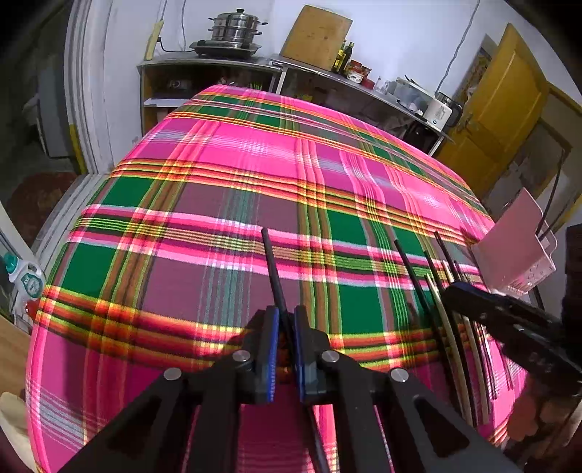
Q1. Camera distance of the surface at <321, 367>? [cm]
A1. Somewhere near 7.6 cm.

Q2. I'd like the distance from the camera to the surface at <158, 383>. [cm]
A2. Looks like 5.8 cm.

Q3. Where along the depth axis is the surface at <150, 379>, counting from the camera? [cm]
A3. It's roughly 8.7 cm from the lens.

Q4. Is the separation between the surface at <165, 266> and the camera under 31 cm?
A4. Yes.

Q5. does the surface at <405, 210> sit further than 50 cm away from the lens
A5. No.

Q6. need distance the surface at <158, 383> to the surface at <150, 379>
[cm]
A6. Estimated: 4.6 cm.

